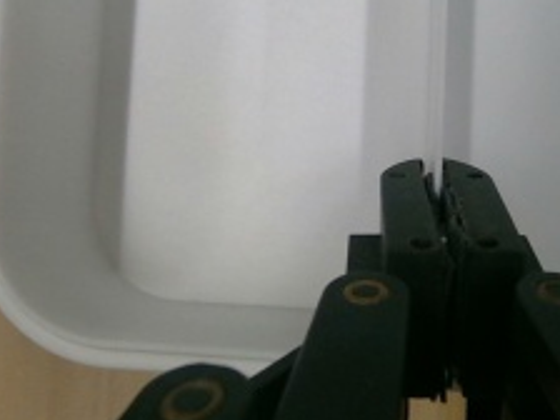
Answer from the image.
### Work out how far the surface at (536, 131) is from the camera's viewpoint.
It's 16.6 cm away.

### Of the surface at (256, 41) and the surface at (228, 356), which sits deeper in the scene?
It would be the surface at (256, 41).

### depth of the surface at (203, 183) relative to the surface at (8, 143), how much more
Just about 3.8 cm.

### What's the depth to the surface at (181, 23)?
It's roughly 19.2 cm from the lens.

